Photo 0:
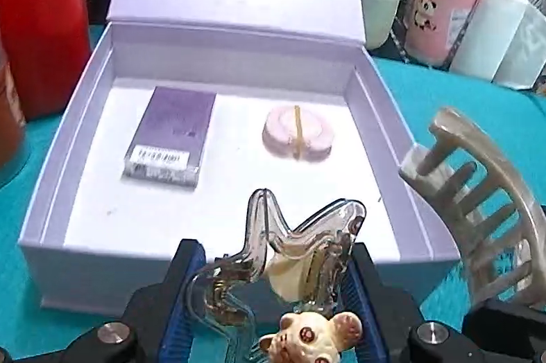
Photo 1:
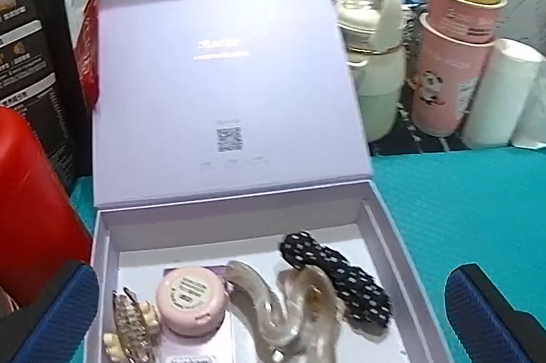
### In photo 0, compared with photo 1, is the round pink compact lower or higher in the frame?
higher

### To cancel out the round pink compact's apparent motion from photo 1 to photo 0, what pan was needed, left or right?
right

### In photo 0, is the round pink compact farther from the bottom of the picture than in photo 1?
yes

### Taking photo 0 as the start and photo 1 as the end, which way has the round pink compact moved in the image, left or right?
left

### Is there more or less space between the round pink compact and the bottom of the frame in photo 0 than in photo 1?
more

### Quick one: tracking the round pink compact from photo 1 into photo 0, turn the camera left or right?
right

